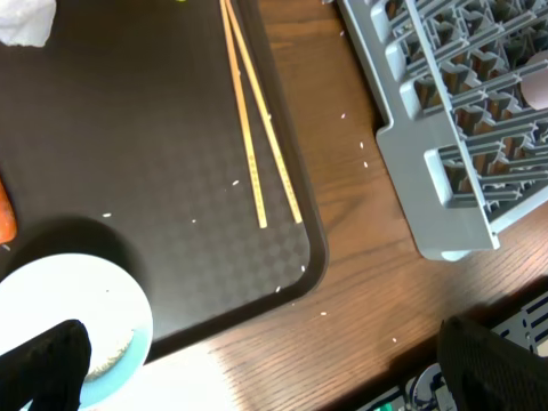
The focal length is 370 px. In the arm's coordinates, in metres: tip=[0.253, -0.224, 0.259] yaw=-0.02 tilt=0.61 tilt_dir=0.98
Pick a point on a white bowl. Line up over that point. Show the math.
White bowl: at (72, 285)
Going straight down, the gripper lands at: (162, 255)
Error right in the image ≈ -0.074 m
Error up in the image ≈ -0.022 m
Image right, in the arm's axes = (cos(yaw), sin(yaw)) = (cos(-0.02), sin(-0.02)) = (1.000, -0.020)
Image up, in the arm's axes = (-sin(yaw), cos(yaw)) = (0.020, 1.000)
Move = error right × image right + error up × image up = -0.074 × (1.000, -0.020) + (-0.022) × (0.020, 1.000) = (-0.074, -0.021) m
New position = tip + move = (0.253, -0.224) + (-0.074, -0.021) = (0.179, -0.245) m
Length of the move = √((-0.074)² + (-0.021)²) = 0.077 m
Lined up to begin with (within 0.02 m)? 0.077 ≥ 0.02, so no
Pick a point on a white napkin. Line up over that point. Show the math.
White napkin: at (14, 22)
Going straight down, the gripper lands at: (162, 255)
Error right in the image ≈ -0.123 m
Error up in the image ≈ 0.192 m
Image right, in the arm's axes = (cos(yaw), sin(yaw)) = (cos(-0.02), sin(-0.02)) = (1.000, -0.020)
Image up, in the arm's axes = (-sin(yaw), cos(yaw)) = (0.020, 1.000)
Move = error right × image right + error up × image up = -0.123 × (1.000, -0.020) + 0.192 × (0.020, 1.000) = (-0.119, 0.194) m
New position = tip + move = (0.253, -0.224) + (-0.119, 0.194) = (0.134, -0.030) m
Length of the move = √((-0.119)² + 0.194²) = 0.228 m
Lined up to begin with (within 0.02 m)? 0.228 ≥ 0.02, so no
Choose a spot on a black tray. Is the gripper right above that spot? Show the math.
Black tray: at (99, 110)
Going straight down, the gripper lands at: (162, 255)
Error right in the image ≈ -0.057 m
Error up in the image ≈ 0.129 m
Image right, in the arm's axes = (cos(yaw), sin(yaw)) = (cos(-0.02), sin(-0.02)) = (1.000, -0.020)
Image up, in the arm's axes = (-sin(yaw), cos(yaw)) = (0.020, 1.000)
Move = error right × image right + error up × image up = -0.057 × (1.000, -0.020) + 0.129 × (0.020, 1.000) = (-0.054, 0.130) m
New position = tip + move = (0.253, -0.224) + (-0.054, 0.130) = (0.199, -0.094) m
Length of the move = √((-0.054)² + 0.130²) = 0.141 m
Lined up (within 0.02 m)? 0.141 ≥ 0.02, so no
